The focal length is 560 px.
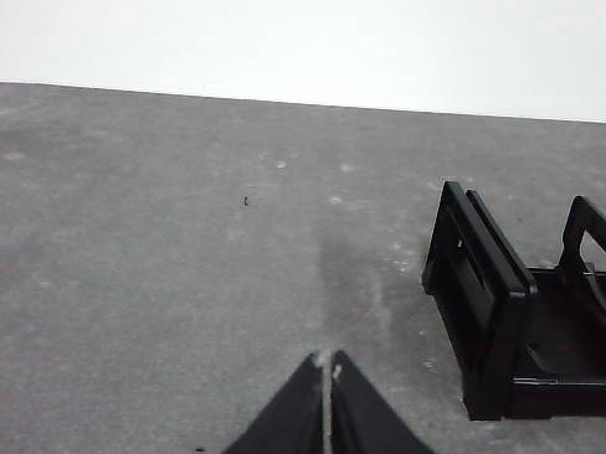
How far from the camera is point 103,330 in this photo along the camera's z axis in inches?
12.64

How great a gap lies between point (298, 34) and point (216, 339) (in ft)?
1.501

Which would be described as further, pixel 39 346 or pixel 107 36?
pixel 107 36

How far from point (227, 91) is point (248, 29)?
7.9cm

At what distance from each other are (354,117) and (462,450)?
0.481 meters

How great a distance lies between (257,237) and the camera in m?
0.421

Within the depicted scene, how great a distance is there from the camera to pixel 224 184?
19.55 inches

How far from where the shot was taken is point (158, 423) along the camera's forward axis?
0.266 m

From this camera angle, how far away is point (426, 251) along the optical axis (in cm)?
41.8

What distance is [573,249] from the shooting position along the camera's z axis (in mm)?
352

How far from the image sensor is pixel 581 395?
277 millimetres

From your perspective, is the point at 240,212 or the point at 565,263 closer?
the point at 565,263

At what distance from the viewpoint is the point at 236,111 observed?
67.3cm

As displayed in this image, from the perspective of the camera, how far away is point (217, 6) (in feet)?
2.152

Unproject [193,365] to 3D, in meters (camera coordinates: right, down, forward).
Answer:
(-0.058, 0.073, 0.300)

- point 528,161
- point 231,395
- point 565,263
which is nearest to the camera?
point 231,395

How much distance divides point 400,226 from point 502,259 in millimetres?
189

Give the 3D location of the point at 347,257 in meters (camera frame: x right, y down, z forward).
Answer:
(0.032, 0.022, 0.404)

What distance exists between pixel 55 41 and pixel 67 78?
4.4 cm

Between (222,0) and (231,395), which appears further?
(222,0)

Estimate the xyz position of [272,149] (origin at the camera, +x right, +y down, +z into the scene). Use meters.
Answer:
(-0.031, -0.079, 0.574)

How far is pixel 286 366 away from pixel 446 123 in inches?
18.51

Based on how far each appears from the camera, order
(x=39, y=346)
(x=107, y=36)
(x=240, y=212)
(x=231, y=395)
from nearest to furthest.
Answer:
(x=231, y=395)
(x=39, y=346)
(x=240, y=212)
(x=107, y=36)
